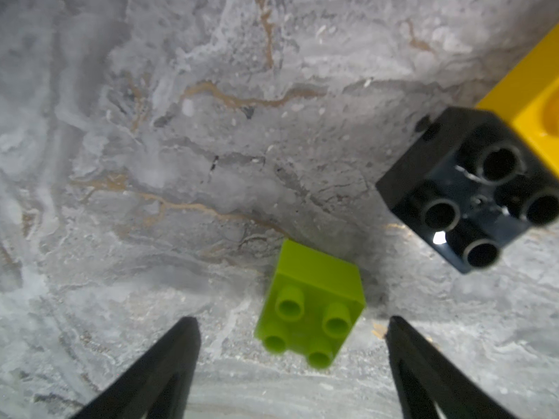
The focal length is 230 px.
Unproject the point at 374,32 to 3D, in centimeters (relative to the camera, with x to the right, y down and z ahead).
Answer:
(2.7, -4.7, 6.4)

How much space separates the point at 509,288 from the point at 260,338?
9.7 centimetres

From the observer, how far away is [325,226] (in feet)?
0.295

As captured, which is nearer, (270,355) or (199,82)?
(199,82)

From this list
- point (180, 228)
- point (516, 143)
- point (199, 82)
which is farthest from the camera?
point (180, 228)

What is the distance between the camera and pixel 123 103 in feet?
0.277

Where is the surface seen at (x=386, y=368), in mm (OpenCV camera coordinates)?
(52, 72, 114)

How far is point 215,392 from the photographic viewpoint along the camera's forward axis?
5.61 inches

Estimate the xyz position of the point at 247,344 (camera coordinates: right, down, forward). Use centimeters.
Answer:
(-1.6, 6.3, 12.2)

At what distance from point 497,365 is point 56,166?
0.670 ft

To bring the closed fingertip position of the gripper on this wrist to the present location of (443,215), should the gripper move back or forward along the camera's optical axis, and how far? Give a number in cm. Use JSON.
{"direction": "back", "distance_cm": 3.6}

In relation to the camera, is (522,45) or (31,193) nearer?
(522,45)

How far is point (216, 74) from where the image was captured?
0.247 ft

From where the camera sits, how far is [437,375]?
65 millimetres

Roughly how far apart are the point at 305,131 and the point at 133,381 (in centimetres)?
8.4

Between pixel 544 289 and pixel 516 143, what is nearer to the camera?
pixel 516 143

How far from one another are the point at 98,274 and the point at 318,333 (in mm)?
107

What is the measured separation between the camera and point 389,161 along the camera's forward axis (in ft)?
0.251

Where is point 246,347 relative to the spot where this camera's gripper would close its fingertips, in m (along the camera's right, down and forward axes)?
(-0.022, 0.018, 0.026)

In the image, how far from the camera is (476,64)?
62 millimetres

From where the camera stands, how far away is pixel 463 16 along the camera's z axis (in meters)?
0.059

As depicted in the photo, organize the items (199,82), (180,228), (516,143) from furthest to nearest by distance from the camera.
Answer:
(180,228) > (199,82) > (516,143)

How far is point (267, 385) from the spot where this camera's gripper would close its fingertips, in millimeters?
57

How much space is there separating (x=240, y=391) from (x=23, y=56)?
0.554ft

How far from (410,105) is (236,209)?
0.225 ft

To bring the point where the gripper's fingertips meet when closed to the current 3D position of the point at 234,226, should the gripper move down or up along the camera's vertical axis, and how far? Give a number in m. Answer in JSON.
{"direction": "up", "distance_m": 0.041}

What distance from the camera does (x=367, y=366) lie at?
115 mm
